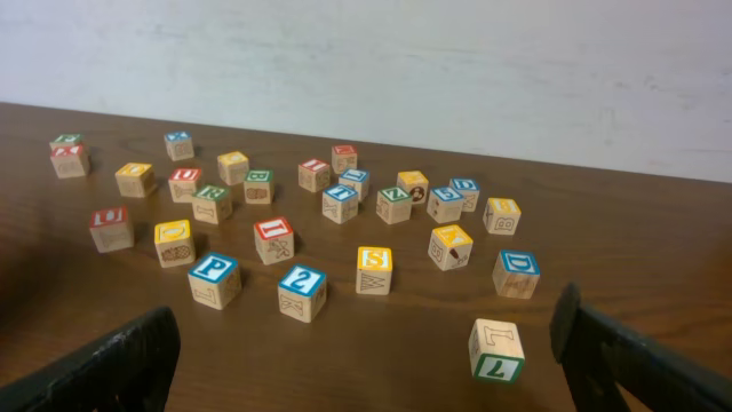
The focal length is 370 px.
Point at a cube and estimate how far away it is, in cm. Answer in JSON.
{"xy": [301, 290], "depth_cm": 28.8}
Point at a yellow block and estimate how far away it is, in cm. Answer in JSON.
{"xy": [172, 230], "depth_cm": 34.0}
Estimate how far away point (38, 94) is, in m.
0.660
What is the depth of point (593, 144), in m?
0.576
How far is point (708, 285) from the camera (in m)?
0.371
